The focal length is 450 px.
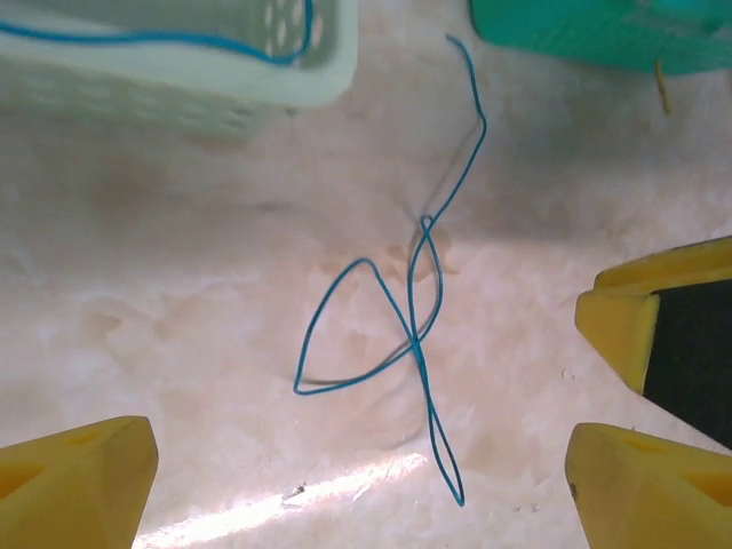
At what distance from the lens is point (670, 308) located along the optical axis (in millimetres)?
138

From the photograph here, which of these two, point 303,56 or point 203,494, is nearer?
point 303,56

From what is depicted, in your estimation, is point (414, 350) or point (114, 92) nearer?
point (114, 92)

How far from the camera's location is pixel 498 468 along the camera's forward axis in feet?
0.827

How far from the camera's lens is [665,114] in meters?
0.333

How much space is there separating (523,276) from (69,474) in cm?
24.4

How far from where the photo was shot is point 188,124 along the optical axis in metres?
0.174

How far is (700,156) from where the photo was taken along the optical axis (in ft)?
1.156

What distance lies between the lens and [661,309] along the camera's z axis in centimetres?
14.0

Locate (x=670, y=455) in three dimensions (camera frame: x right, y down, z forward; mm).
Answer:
(52, 30, 75)

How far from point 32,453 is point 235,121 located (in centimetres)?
13.0

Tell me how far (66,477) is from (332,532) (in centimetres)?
16.7

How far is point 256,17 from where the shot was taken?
187mm

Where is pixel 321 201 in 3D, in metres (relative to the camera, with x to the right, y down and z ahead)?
(-0.017, -0.036, 0.210)

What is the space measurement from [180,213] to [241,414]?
3.46 inches

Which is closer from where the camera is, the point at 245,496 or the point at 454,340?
the point at 245,496

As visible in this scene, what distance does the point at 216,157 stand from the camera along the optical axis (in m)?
0.189
